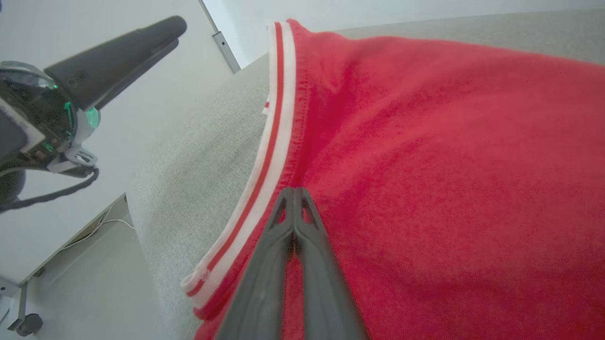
The depth of the surface at [87, 63] is 0.14 m.
The actual distance between the surface at [87, 63] and the surface at [101, 75] is close to 0.01 m.
The distance from the camera to the surface at [98, 75] is 0.15 m.
